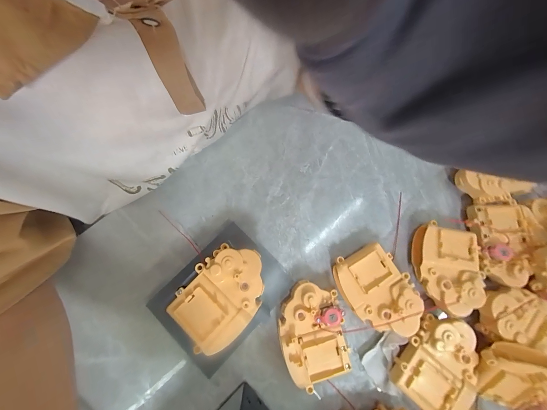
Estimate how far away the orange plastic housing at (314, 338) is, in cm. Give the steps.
Endpoints: (297, 283), (314, 392)
Actual size ≈ 12.3 cm
Apparent size = sqrt((314 - 297)^2 + (392 - 283)^2) = 110 px
Focal length ≈ 240 px
Distance from the camera = focal length * actual size / apparent size = 240 * 12.3 / 110 = 26.8 cm
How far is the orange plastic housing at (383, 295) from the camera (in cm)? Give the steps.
Endpoints: (339, 256), (409, 338)
Actual size ≈ 12.4 cm
Apparent size = sqrt((409 - 339)^2 + (338 - 256)^2) = 108 px
Distance from the camera = focal length * actual size / apparent size = 240 * 12.4 / 108 = 27.6 cm
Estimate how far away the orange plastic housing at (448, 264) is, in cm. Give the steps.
Endpoints: (449, 228), (449, 316)
Actual size ≈ 10.5 cm
Apparent size = 316 - 228 = 88 px
Distance from the camera = focal length * actual size / apparent size = 240 * 10.5 / 88 = 28.6 cm
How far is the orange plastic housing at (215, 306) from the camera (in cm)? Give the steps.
Endpoints: (260, 257), (193, 351)
Actual size ≈ 11.4 cm
Apparent size = sqrt((260 - 193)^2 + (351 - 257)^2) = 115 px
Distance from the camera = focal length * actual size / apparent size = 240 * 11.4 / 115 = 23.8 cm
